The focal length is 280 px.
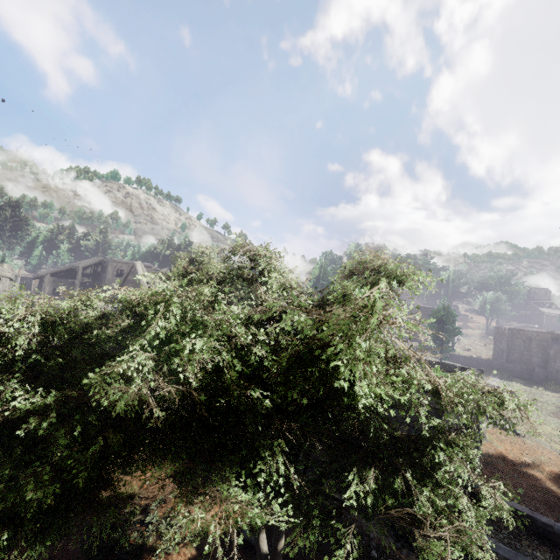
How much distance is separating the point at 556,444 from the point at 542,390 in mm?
15466

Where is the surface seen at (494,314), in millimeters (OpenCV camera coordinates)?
(44809, 7210, 58406)

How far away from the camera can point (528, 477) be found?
13719 mm

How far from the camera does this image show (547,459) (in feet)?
50.5

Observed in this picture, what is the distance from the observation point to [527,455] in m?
15.7

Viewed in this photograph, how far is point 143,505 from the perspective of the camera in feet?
31.5

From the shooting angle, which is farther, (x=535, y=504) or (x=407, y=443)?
(x=535, y=504)

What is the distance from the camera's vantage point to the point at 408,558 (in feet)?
27.2

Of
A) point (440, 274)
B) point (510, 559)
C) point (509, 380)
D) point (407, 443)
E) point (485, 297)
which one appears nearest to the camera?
point (407, 443)

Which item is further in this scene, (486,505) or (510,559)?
(510,559)

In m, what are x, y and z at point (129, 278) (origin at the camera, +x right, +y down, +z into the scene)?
(-12.42, -0.11, 23.03)

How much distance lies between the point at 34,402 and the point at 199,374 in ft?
8.91

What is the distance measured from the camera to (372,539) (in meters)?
8.65

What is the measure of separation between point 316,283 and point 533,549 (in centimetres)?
3693

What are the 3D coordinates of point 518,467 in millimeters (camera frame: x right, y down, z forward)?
(12288, 9672, 14430)

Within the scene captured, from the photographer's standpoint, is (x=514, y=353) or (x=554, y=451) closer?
(x=554, y=451)

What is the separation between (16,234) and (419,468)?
9222 cm

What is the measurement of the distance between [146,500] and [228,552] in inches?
151

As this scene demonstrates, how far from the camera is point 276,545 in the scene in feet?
19.7

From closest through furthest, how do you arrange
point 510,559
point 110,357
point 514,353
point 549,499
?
1. point 110,357
2. point 510,559
3. point 549,499
4. point 514,353

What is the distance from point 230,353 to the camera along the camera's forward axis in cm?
461

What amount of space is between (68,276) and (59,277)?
2.66 meters

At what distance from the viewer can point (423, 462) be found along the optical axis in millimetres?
5074
